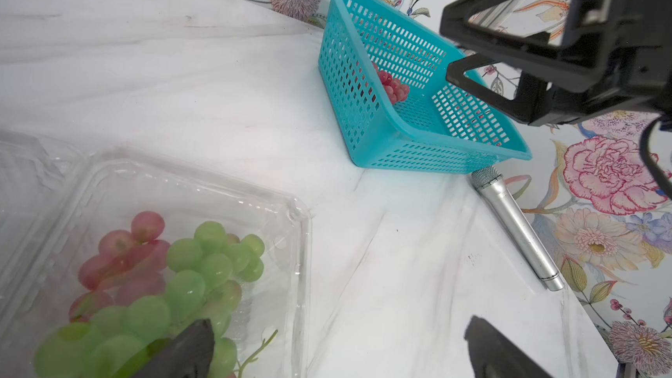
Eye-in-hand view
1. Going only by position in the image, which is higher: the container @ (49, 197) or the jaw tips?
the container @ (49, 197)
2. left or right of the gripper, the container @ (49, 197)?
left
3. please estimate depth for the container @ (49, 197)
16.9 cm
